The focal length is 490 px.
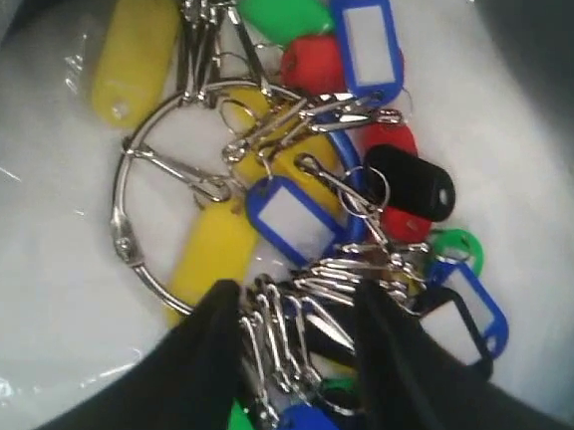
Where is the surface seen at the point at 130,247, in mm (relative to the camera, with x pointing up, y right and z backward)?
(-11, -52, -163)

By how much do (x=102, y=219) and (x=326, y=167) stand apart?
0.261ft

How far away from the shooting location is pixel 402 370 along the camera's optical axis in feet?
0.28

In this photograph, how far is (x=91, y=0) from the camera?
0.530ft

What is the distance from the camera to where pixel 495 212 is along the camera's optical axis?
0.658ft

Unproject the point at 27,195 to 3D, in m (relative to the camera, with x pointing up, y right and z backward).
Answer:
(0.006, -0.081, -0.154)

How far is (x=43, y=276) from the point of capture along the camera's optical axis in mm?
155

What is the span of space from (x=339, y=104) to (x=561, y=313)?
0.12 metres

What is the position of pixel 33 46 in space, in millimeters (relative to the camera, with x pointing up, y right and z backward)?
(54, -81, -155)

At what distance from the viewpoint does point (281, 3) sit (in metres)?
0.17

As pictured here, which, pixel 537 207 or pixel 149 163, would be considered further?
pixel 537 207

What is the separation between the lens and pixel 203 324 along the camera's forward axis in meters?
0.09

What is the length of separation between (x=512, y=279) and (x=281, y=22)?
13.6cm

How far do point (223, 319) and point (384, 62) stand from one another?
0.11 metres

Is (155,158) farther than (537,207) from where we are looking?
No

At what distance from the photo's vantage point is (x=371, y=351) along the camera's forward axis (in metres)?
0.11

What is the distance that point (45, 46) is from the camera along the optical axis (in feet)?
0.52

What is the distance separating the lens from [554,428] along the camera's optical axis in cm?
6.4

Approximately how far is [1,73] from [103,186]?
0.150 feet
